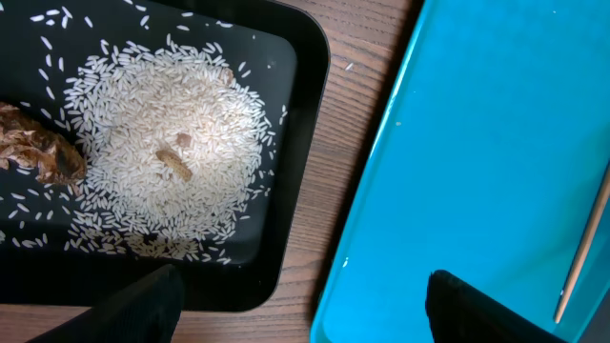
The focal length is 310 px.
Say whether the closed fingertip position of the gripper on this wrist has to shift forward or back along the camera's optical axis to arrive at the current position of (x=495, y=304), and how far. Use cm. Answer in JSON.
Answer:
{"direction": "back", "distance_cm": 2.5}

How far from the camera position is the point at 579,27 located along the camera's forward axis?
241mm

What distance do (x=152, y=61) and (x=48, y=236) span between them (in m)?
0.134

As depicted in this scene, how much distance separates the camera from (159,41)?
181mm

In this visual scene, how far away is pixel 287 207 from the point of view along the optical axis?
20.5cm

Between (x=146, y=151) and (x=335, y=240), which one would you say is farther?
(x=335, y=240)

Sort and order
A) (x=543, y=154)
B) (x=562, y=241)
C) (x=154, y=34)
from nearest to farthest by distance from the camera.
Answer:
(x=154, y=34)
(x=543, y=154)
(x=562, y=241)

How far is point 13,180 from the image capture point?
7.38 inches

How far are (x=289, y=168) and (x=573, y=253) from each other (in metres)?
0.314

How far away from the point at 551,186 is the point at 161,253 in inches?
13.27

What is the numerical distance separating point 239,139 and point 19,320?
20.3 cm

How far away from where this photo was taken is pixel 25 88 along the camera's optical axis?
0.571ft

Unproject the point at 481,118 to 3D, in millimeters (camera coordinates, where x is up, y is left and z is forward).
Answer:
(43, -141, 246)

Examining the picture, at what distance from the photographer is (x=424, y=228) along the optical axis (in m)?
0.264

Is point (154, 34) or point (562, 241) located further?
point (562, 241)

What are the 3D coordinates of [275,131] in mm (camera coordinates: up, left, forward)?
(28, 20, 212)

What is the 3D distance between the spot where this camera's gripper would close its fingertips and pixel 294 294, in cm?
18.1

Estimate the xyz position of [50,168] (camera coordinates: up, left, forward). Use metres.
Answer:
(0.002, 0.141, 0.169)

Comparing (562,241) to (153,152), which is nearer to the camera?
(153,152)

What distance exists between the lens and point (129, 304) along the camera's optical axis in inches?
2.68

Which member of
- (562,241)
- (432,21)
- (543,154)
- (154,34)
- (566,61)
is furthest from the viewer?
(562,241)

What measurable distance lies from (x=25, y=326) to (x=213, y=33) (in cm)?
24.4

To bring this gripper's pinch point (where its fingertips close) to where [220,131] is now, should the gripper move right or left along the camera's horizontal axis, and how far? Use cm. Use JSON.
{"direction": "left", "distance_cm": 5.4}

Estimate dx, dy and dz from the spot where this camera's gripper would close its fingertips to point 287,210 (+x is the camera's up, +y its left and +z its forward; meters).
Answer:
(0.009, 0.011, 0.109)

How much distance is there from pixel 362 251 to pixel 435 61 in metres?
0.157

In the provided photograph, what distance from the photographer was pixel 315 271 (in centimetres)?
25.9

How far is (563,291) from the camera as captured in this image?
0.323 metres
